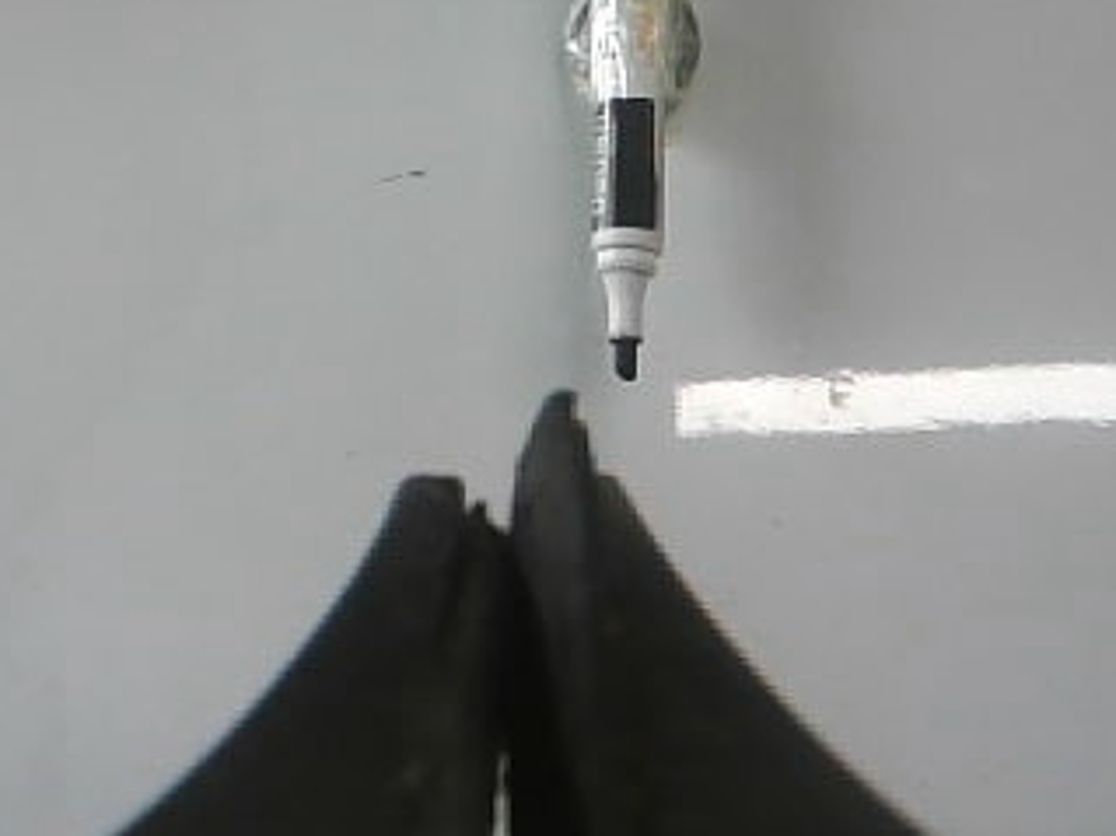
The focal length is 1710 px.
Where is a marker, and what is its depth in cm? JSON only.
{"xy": [634, 36], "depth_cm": 36.3}
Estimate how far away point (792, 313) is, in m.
0.37
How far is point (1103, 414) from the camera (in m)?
0.37
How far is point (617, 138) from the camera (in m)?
0.35
